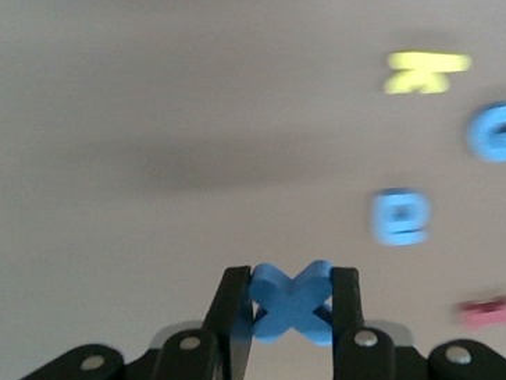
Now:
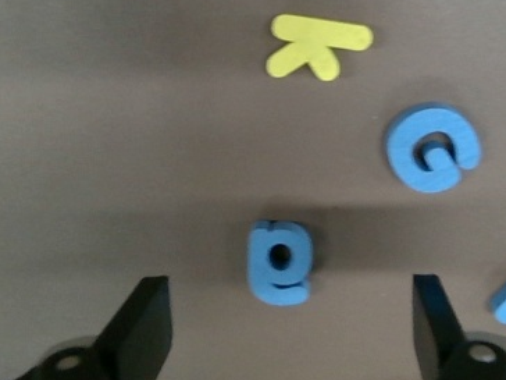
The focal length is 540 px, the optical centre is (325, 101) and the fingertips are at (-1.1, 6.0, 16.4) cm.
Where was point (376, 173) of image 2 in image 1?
[466, 150]
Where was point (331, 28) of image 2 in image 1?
[440, 59]
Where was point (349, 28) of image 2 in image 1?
[452, 57]
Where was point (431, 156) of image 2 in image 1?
out of view
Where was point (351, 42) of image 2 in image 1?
[453, 67]
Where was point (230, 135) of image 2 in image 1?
[364, 134]
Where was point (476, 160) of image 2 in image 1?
out of view
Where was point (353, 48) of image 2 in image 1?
[455, 70]
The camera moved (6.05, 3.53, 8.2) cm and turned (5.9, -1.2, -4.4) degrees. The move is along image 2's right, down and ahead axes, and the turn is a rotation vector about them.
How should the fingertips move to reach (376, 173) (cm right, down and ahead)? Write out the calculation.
Same point in image 1: (466, 150)
Lens distortion: small
With the camera's turn undone = (466, 150) rotated by (-5.9, 1.2, 4.4) degrees = (474, 219)
Parallax in x = 474 - 376 = 98 px
Pixels from centre = 474 - 325 = 149 px
Depth = (focal length * move right - pixels from centre * move ahead) / parallax = (540 * 6.05 - 149 * 8.2) / 98 = (3267 - 1221.8) / 98 = 2045.2 / 98 = 20.9 cm
Right of the camera = (x - centre x) * depth / focal length = (376 - 325) * 20.9 / 540 = 2.0 cm
Down from the camera = (y - centre y) * depth / focal length = (173 - 101) * 20.9 / 540 = 2.8 cm
Offset = (right, down, depth) - fingertips = (2.0, 2.8, 20.9) - (-1.1, 6.0, 16.4) = (3.1, -3.2, 4.5) cm
Between the fingers? no
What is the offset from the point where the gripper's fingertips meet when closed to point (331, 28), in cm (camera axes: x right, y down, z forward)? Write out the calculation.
Same point in image 1: (440, 59)
Lens distortion: small
With the camera's turn undone = (440, 59) rotated by (-5.9, 1.2, 4.4) degrees = (452, 124)
Parallax in x = 452 - 331 = 121 px
Pixels from centre = 452 - 325 = 127 px
Depth = (focal length * move right - pixels from centre * move ahead) / parallax = (540 * 6.05 - 127 * 8.2) / 121 = (3267 - 1041.4) / 121 = 2225.6 / 121 = 18.4 cm
Right of the camera = (x - centre x) * depth / focal length = (331 - 325) * 18.4 / 540 = 0.2 cm
Down from the camera = (y - centre y) * depth / focal length = (28 - 101) * 18.4 / 540 = -2.5 cm
Offset = (right, down, depth) - fingertips = (0.2, -2.5, 18.4) - (-1.1, 6.0, 16.4) = (1.3, -8.5, 2.0) cm
Between the fingers? no
